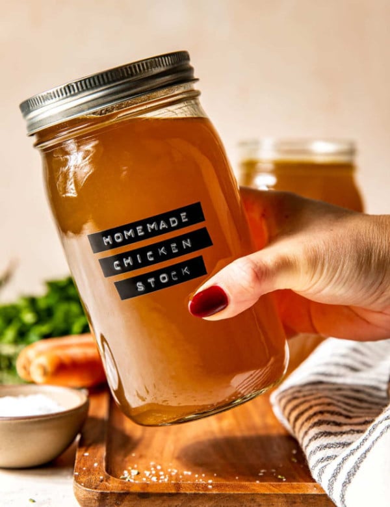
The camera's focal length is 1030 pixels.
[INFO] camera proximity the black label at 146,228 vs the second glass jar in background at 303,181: black label
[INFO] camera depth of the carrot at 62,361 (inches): 30.1
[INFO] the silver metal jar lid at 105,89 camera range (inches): 19.8
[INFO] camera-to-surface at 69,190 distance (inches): 20.5
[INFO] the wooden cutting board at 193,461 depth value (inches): 23.1
